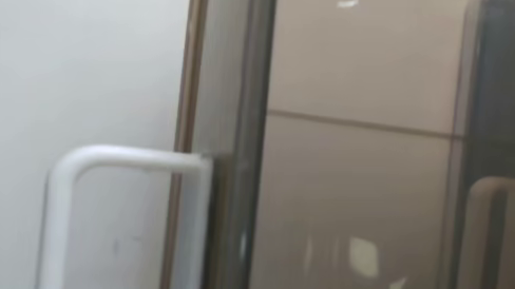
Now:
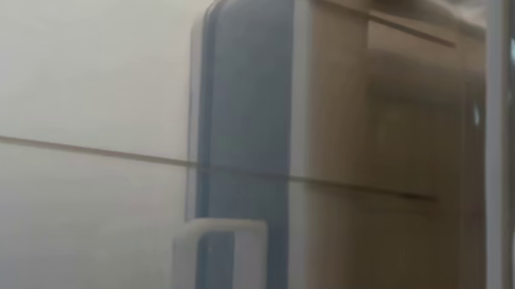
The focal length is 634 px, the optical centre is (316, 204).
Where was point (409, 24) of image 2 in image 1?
out of view
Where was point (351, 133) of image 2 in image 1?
out of view
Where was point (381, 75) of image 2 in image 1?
out of view
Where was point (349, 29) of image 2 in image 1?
out of view
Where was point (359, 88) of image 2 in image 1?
out of view
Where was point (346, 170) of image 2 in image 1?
out of view
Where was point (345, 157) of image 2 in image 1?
out of view
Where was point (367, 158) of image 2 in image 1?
out of view
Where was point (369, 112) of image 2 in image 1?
out of view
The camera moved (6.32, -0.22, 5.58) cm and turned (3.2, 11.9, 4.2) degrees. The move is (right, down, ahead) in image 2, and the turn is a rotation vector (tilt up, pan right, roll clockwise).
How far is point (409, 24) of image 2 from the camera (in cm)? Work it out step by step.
Same point in image 1: out of view, so can't triangulate
Depth by eye ≈ 25.6 cm
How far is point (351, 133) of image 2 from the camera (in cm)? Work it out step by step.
Same point in image 1: out of view, so can't triangulate
Depth by eye ≈ 23.9 cm
